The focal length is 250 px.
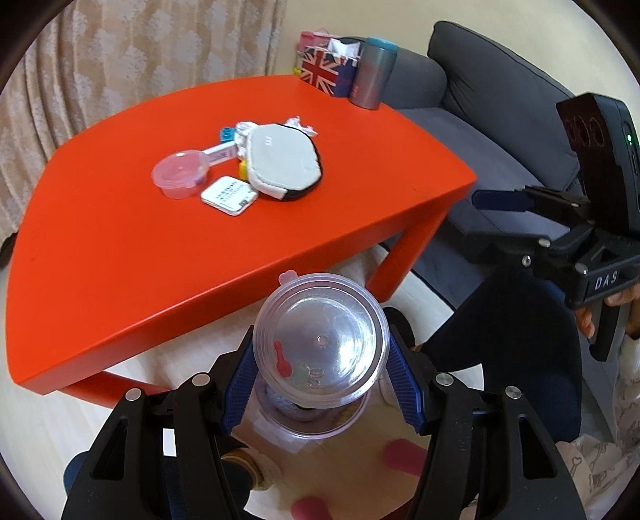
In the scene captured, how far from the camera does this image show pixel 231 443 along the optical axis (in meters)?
0.405

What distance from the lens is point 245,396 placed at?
0.275 feet

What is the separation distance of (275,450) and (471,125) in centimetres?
127.8

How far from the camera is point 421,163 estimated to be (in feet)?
1.065

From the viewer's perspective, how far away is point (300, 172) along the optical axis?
0.221m

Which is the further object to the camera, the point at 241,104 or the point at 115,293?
the point at 241,104

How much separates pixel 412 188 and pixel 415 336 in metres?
0.530

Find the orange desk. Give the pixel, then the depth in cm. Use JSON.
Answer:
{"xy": [120, 248], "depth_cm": 16.4}

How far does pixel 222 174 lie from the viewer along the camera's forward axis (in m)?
0.232

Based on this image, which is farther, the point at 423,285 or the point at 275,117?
the point at 423,285

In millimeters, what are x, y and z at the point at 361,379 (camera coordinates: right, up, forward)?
(17, -47, 97)

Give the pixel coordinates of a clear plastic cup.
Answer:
(322, 339)

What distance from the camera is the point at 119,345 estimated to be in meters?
0.135

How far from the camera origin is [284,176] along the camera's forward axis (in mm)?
210

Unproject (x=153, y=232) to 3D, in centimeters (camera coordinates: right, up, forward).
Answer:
(-15.1, 3.5, 18.0)

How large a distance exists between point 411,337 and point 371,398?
0.669 ft

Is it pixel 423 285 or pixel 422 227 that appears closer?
pixel 422 227

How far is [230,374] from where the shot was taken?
0.257ft

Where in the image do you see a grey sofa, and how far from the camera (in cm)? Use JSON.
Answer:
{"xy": [499, 100], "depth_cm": 57.4}

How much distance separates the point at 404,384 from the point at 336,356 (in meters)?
0.033
